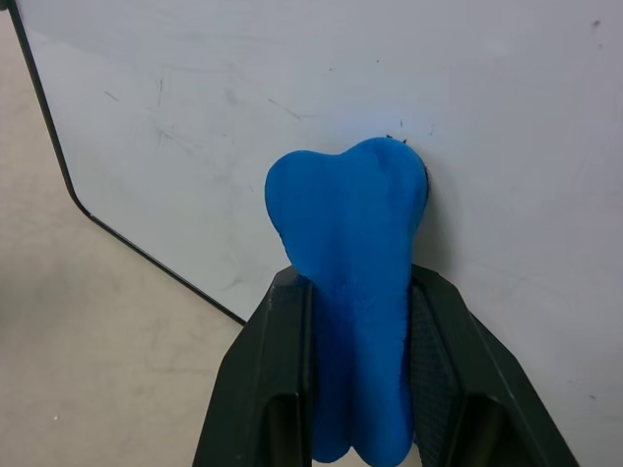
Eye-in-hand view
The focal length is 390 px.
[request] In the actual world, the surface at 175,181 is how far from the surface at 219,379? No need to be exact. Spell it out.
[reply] Ninety-seven millimetres
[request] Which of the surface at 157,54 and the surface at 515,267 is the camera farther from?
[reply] The surface at 157,54
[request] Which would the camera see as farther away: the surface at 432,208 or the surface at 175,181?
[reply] The surface at 175,181
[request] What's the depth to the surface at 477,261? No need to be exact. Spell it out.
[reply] Ninety-four millimetres
